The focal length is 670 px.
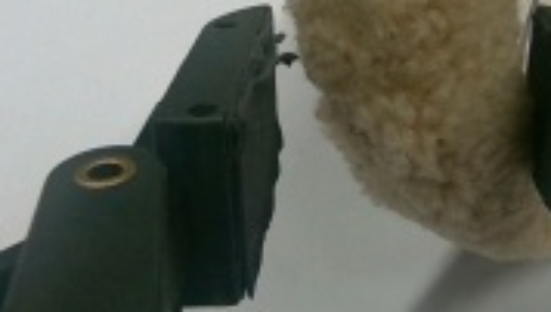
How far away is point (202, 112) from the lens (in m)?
0.082

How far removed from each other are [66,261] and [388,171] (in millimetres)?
45

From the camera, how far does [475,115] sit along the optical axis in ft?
0.282

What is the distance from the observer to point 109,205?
7.2 cm

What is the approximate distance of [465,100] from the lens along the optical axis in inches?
3.28

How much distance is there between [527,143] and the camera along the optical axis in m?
0.096

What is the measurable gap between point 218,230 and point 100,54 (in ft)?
0.428

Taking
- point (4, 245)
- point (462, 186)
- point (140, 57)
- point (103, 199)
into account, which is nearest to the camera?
point (103, 199)

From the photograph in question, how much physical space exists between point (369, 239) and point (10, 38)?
0.413 feet

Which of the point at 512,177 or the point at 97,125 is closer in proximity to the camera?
the point at 512,177

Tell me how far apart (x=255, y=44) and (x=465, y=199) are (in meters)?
0.038

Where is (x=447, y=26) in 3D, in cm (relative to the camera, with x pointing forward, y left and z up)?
(7.6, -2.0, 1.5)

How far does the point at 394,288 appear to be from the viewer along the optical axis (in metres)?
0.147

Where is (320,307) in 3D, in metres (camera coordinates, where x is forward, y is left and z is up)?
(0.148, -0.010, -0.032)

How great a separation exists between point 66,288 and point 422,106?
46 mm

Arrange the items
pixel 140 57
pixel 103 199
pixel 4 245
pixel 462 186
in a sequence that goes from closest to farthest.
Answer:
1. pixel 103 199
2. pixel 462 186
3. pixel 4 245
4. pixel 140 57

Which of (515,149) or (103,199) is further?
(515,149)

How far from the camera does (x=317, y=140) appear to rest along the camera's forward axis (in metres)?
0.170

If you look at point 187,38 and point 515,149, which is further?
point 187,38

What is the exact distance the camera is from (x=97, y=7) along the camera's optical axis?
0.210 metres

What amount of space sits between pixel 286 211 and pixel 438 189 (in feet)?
0.234

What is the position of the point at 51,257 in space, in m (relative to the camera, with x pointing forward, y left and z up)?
(0.065, 0.020, -0.009)

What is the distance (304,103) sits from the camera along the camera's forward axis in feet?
0.581
